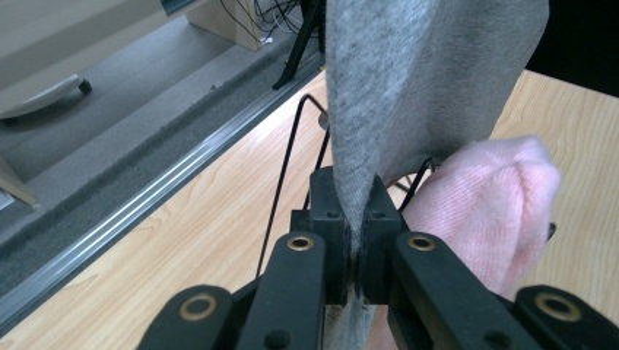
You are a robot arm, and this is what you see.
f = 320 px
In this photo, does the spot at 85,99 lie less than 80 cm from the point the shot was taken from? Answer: no
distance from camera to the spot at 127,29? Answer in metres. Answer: 1.111 m
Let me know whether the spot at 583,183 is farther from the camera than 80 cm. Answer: no
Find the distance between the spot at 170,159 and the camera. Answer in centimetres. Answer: 119.8 cm
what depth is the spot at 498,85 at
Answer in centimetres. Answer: 14.7 cm
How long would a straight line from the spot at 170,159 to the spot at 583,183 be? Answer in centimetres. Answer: 119.2 cm
